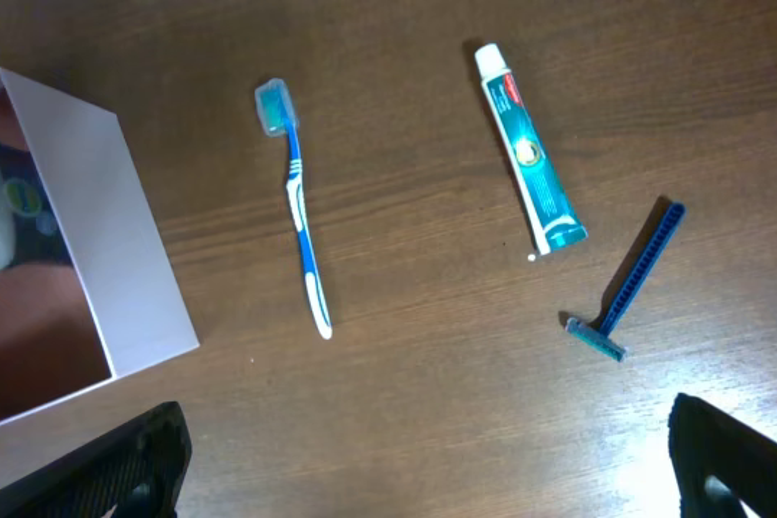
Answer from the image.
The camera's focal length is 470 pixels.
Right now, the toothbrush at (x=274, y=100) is 29.9 centimetres from the gripper tips.
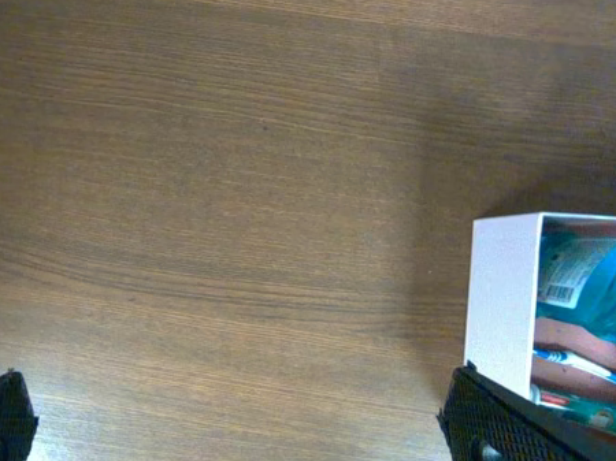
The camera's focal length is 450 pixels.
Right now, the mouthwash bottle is 28.9 centimetres from the gripper tips.
